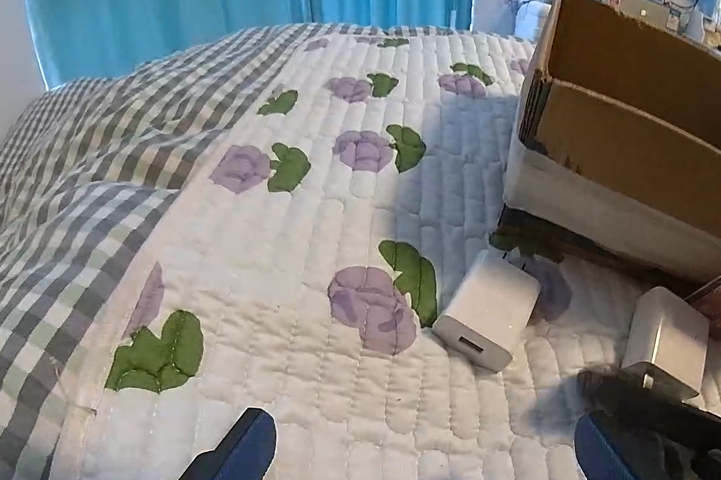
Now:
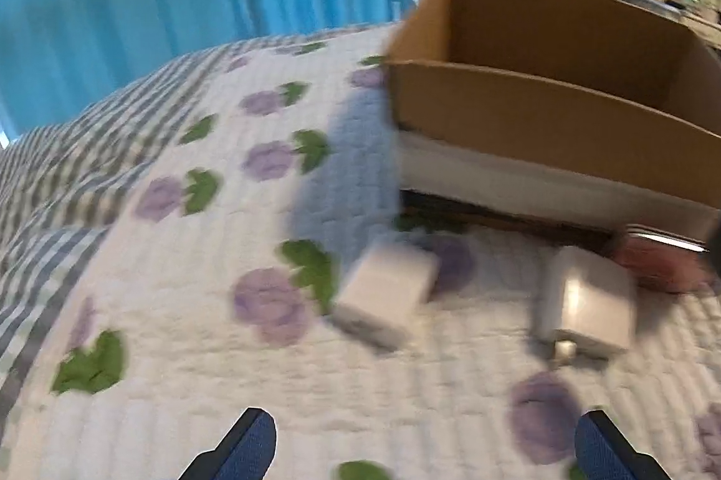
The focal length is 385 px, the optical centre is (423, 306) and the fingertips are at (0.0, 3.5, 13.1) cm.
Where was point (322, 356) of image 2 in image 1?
[424, 370]
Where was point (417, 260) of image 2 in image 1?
[522, 282]
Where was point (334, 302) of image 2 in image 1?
[442, 314]
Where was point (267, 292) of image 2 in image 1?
[366, 293]
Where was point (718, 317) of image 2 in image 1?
out of view
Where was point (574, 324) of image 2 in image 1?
[659, 362]
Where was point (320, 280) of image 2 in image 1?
[420, 288]
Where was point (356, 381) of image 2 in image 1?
[456, 400]
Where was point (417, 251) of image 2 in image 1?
[520, 273]
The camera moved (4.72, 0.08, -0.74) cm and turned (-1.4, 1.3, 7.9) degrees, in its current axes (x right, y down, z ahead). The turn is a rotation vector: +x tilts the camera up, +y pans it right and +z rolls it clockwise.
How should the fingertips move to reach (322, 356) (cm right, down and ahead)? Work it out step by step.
In image 1: (424, 370)
Lens distortion: small
Corrected for the turn = (424, 370) rotated by (1.4, -1.3, -7.9) degrees = (423, 360)
Shift in x = 423 − 322 = 101 px
Pixels from centre = 423 − 423 = 0 px
Depth = (focal length × move right − pixels from centre × move ahead) / shift = (385 × 4.72 − 0 × (-0.74)) / 101 = (1817.2 − 0) / 101 = 1817.2 / 101 = 18.0 cm
Right of the camera ≈ -4.9 cm
Down from the camera ≈ 2.4 cm
From the fingertips = (right, down, depth) − fingertips = (-4.9, 2.4, 18.0) − (0.0, 3.5, 13.1) = (-4.9, -1.1, 4.9) cm
Would closing now pinch that exact spot? no
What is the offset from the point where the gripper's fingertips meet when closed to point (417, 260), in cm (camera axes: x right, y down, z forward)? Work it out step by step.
In image 1: (522, 282)
Lens distortion: small
Corrected for the turn = (522, 282) rotated by (1.4, -1.3, -7.9) degrees = (508, 260)
Shift in x = 508 − 417 = 91 px
Pixels from centre = 508 − 423 = 85 px
Depth = (focal length × move right − pixels from centre × move ahead) / shift = (385 × 4.72 − 85 × (-0.74)) / 91 = (1817.2 − (-62.9)) / 91 = 1880.1 / 91 = 20.7 cm
Right of the camera = (x − centre x) × depth / focal length = (417 − 423) × 20.7 / 385 = -0.3 cm
Down from the camera = (y − centre y) × depth / focal length = (260 − 306) × 20.7 / 385 = -2.5 cm
From the fingertips = (right, down, depth) − fingertips = (-0.3, -2.5, 20.7) − (0.0, 3.5, 13.1) = (-0.3, -6.0, 7.6) cm
Would closing now pinch that exact spot? no
